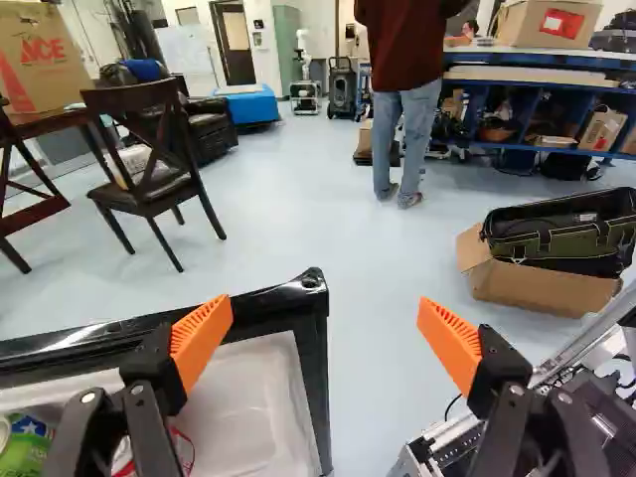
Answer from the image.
Query: which of the spot at pixel (354,59) and the spot at pixel (326,193) does the camera see from farther away
(A) the spot at pixel (354,59) (B) the spot at pixel (326,193)
Result: A
Query: Of the spot at pixel (351,59) and the spot at pixel (467,186), is the latter farther from the camera?
(A) No (B) Yes
Result: A
Query: Measure how much further back the spot at pixel (272,173) is relative to the spot at pixel (385,122).
(A) 1.48 metres (B) 0.75 metres (C) 0.38 metres (D) 0.19 metres
Result: B
Query: I want to know how far the spot at pixel (205,267) is from the camera.
(A) 6.98 metres (B) 4.08 metres (C) 2.38 metres (D) 1.39 metres
Result: D
Query: Could you work out the distance between the spot at pixel (272,173) and the spot at pixel (351,59)?
(A) 12.84 metres (B) 26.09 metres (C) 3.11 metres (D) 6.32 metres
Result: C
Query: Judging from the image, how far is the spot at pixel (326,193) from the spot at pixel (385,122)?
(A) 0.71 metres (B) 1.30 metres
Result: A
Query: How much distance lies between the spot at pixel (467,186) and the spot at pixel (354,59), point to point?
(A) 1.96 metres (B) 3.48 metres (C) 10.98 metres (D) 6.18 metres
Result: B
